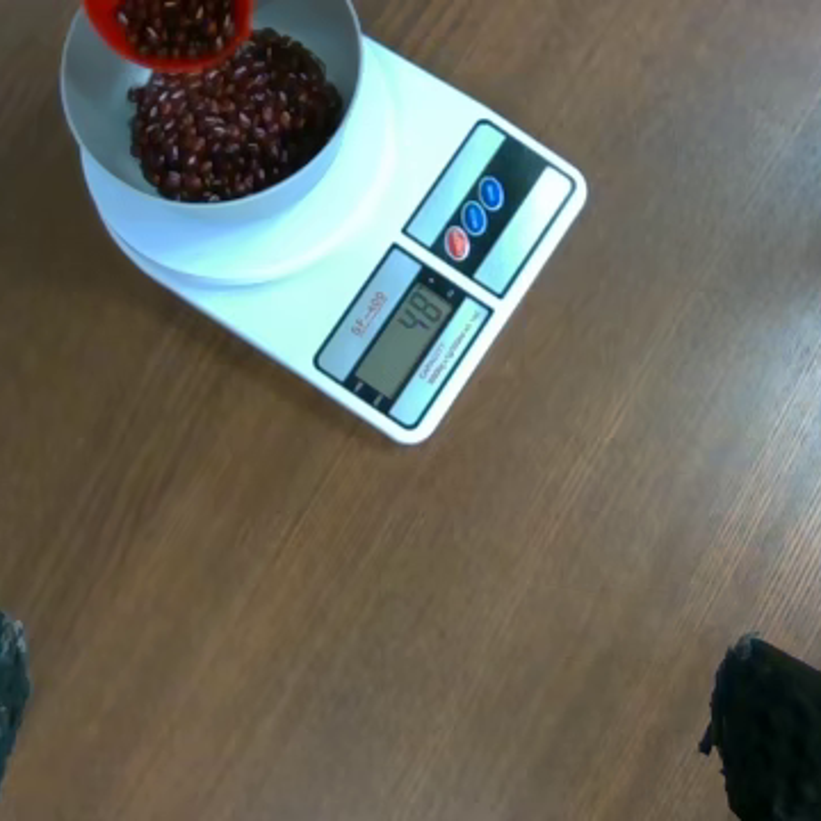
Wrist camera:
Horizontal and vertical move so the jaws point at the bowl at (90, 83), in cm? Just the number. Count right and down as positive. [-12.1, -6.0]
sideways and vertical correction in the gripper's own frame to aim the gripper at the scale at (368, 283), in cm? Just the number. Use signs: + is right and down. [-0.6, 2.4]
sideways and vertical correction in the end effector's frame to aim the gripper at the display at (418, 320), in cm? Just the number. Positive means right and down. [1.7, 3.9]
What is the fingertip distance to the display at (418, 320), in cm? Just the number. 25.4
